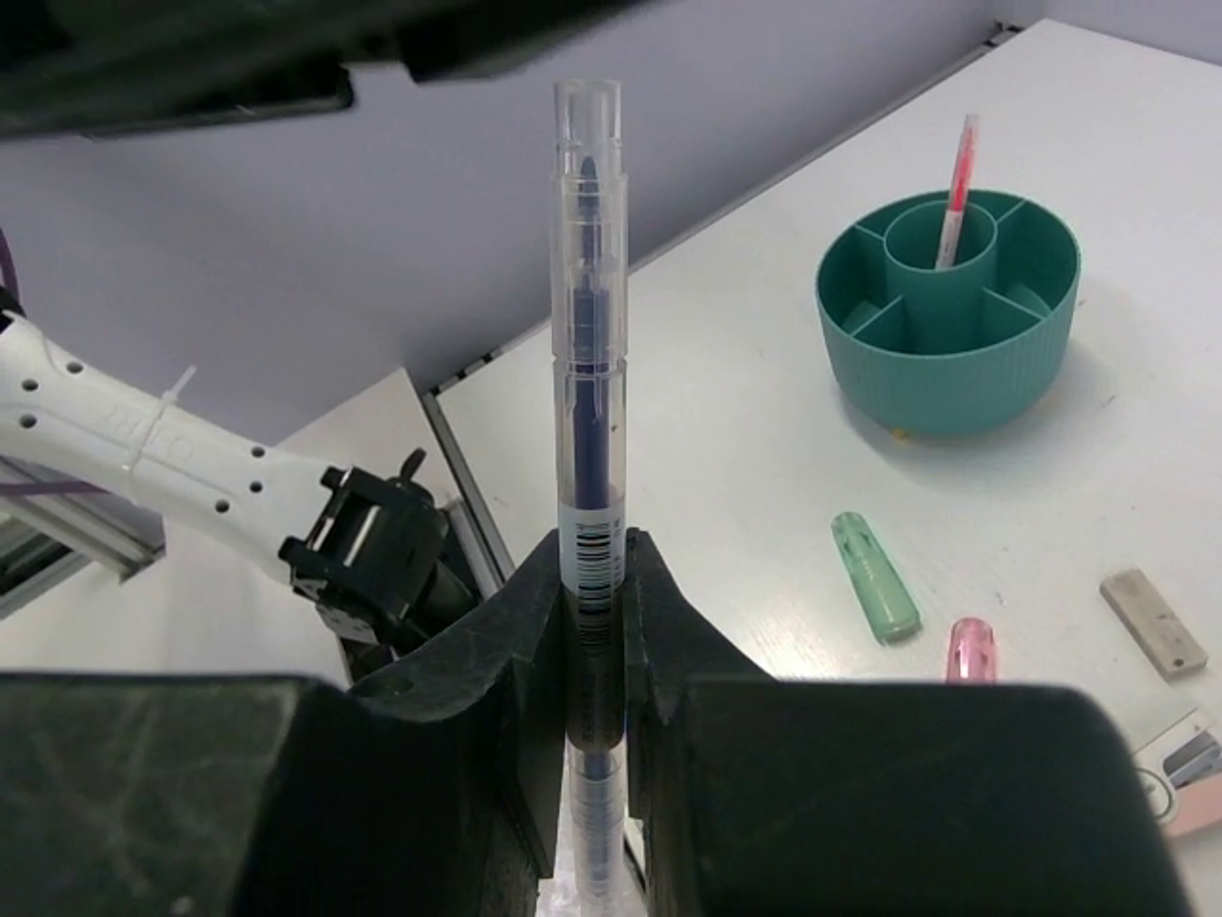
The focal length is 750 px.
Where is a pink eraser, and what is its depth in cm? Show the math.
Location: (969, 648)
Edge pixels: (948, 650), (995, 650)
Size in the image = 995 - 948 = 47 px
True size ≈ 2.4 cm
Distance = focal length × true size / size in the image = 750 × 2.4 / 47 = 38.3 cm
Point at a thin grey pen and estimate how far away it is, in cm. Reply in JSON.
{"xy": [589, 325], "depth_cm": 9.6}
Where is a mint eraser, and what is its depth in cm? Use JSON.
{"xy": [875, 575], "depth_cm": 43.9}
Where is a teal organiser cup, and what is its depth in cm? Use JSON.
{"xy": [951, 335], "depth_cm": 45.2}
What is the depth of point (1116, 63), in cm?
64.9
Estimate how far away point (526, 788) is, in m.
0.084
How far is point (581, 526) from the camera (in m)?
0.109
